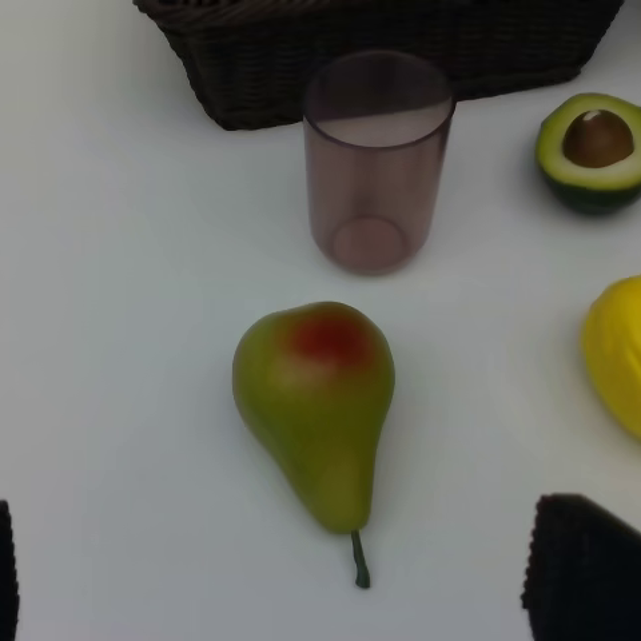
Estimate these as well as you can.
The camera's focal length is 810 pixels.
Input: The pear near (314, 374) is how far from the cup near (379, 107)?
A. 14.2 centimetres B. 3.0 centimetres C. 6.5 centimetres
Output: A
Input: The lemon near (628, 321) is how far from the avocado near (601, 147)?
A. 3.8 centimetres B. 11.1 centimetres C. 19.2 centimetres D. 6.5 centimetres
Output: B
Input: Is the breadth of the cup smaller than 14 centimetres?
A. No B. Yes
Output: B
